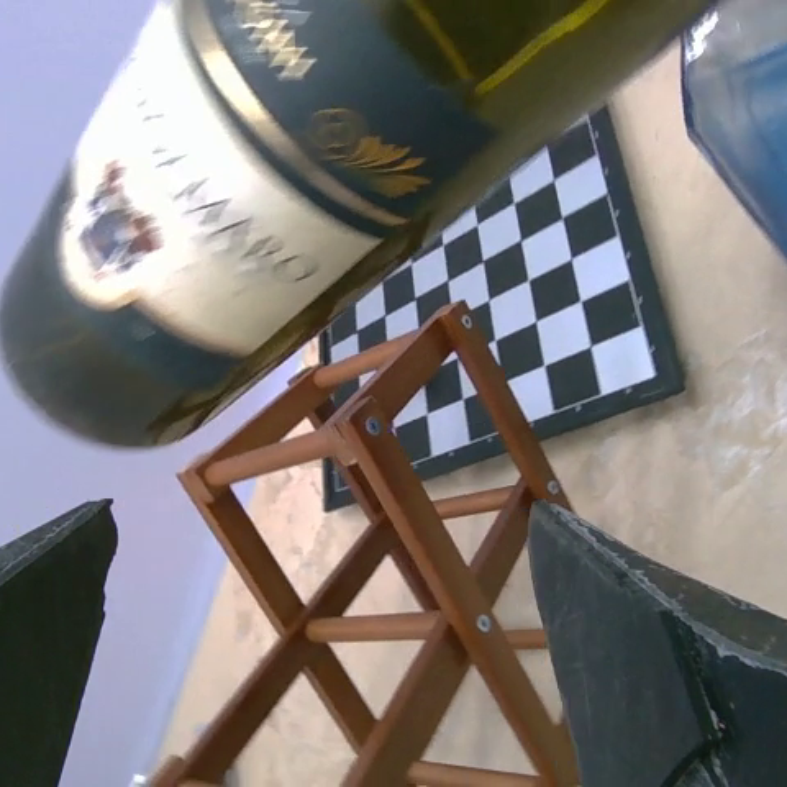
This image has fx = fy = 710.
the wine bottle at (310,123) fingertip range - 7.7 centimeters
